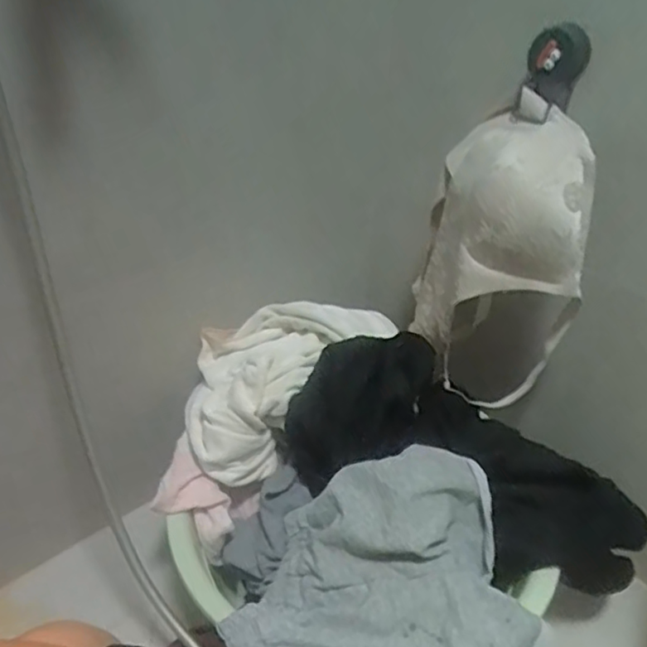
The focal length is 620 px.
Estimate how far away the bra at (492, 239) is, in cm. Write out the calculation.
Opposite edges: (552, 108), (480, 406)
True span ~ 37.9 cm
Apparent span = sqrt((552 - 480)**2 + (406 - 108)**2) = 307 px
Depth = focal length * true span / apparent span = 620 * 37.9 / 307 = 76.5 cm
